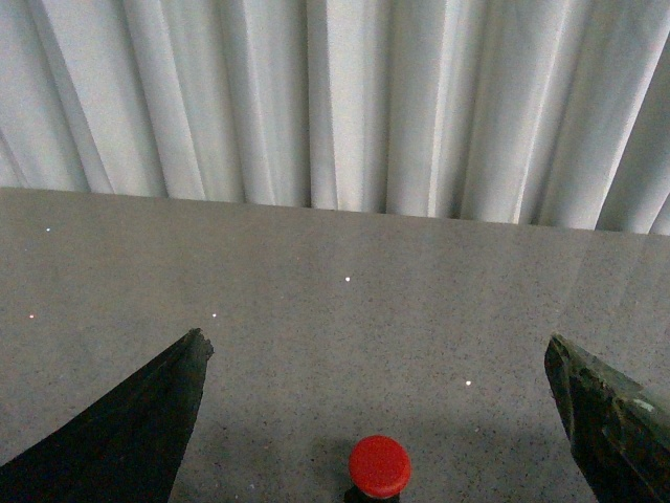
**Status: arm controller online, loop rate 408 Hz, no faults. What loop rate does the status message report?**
The reported loop rate is 408 Hz.

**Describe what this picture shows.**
A small object with a round red top on a black base sits on a speckled grey-brown surface between two dark gripper fingers, with a pale pleated curtain behind.

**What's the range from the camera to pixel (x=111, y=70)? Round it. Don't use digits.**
sixty-seven centimetres

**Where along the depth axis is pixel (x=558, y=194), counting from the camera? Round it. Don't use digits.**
sixty-six centimetres

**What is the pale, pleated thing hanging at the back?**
A curtain

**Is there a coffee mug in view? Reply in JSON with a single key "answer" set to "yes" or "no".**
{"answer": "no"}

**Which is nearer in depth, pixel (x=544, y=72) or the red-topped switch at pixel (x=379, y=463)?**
the red-topped switch at pixel (x=379, y=463)

